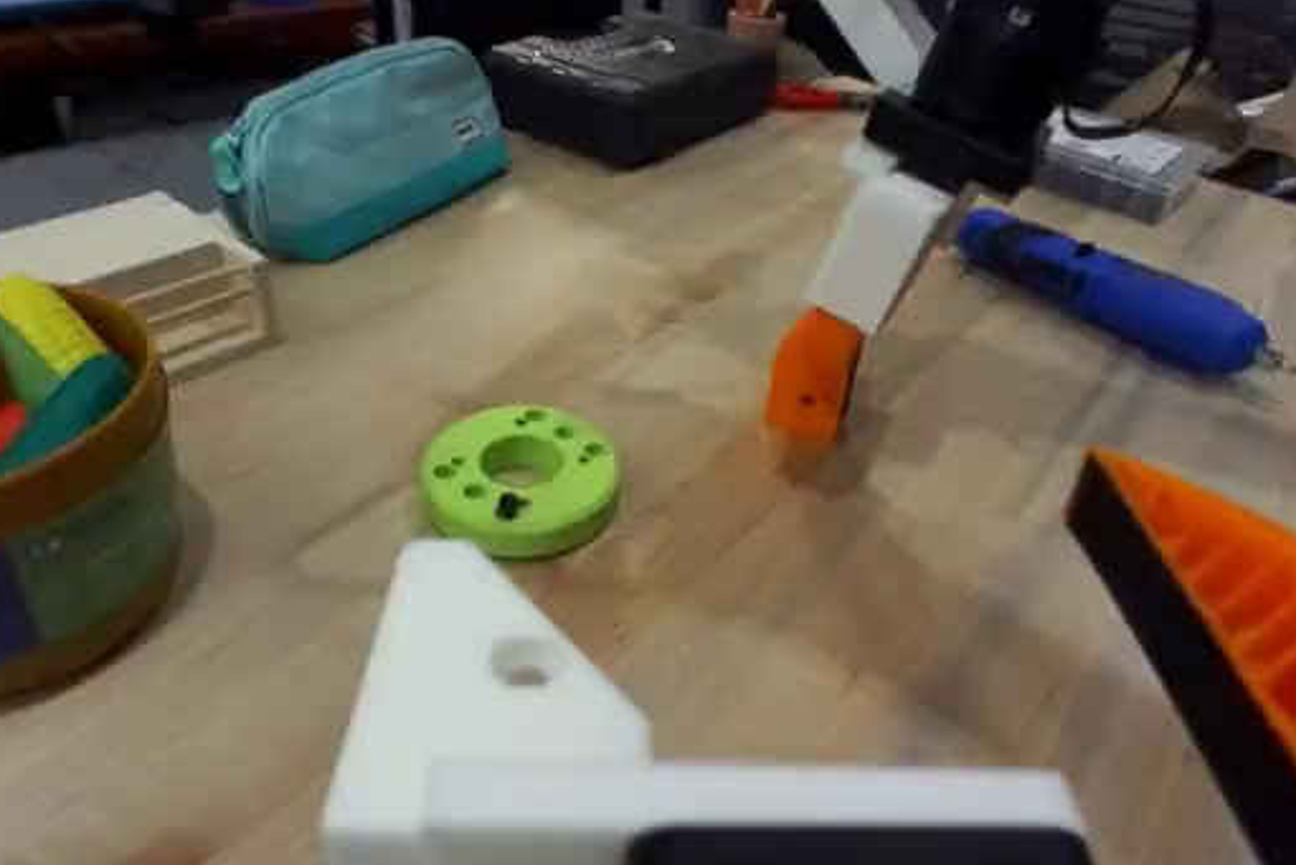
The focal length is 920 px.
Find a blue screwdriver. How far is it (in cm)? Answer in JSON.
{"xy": [1152, 308], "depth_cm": 55.4}
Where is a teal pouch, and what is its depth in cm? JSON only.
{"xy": [369, 140], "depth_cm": 60.1}
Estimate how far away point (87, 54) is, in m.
1.25
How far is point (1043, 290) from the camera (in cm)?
61.1
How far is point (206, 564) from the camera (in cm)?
38.1
